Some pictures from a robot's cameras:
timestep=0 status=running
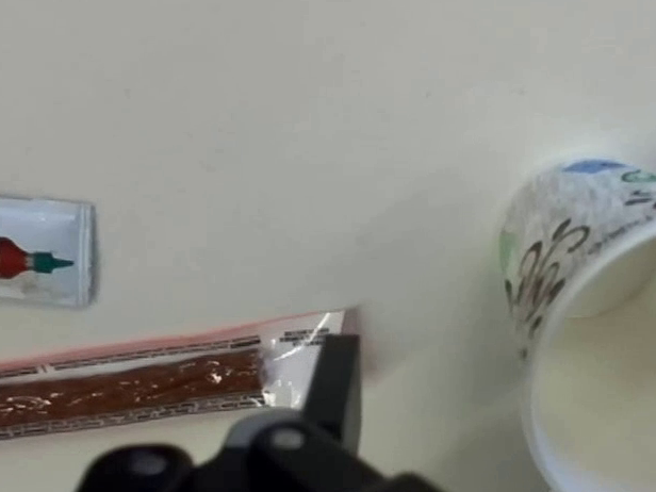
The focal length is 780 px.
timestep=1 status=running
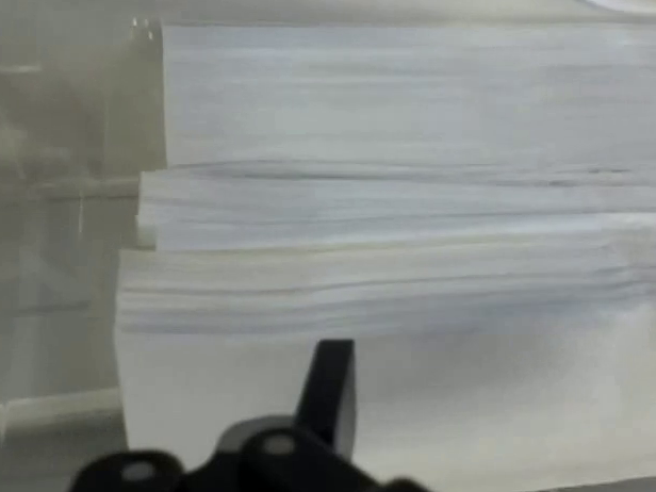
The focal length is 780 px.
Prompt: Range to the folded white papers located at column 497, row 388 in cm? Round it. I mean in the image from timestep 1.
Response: Around 20 centimeters.

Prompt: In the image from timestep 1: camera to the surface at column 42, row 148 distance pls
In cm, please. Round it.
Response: Estimated at 34 centimeters.

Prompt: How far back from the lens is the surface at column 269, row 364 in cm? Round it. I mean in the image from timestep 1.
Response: The camera is 18 centimeters from the surface at column 269, row 364.

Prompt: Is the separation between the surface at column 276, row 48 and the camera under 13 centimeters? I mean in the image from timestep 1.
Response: No.

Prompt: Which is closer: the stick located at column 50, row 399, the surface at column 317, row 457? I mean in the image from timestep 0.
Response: Should be the surface at column 317, row 457.

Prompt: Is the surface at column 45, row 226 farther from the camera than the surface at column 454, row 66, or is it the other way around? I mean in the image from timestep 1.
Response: My answer is the surface at column 45, row 226.

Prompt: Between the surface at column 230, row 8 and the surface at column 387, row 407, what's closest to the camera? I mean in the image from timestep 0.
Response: Should be the surface at column 230, row 8.

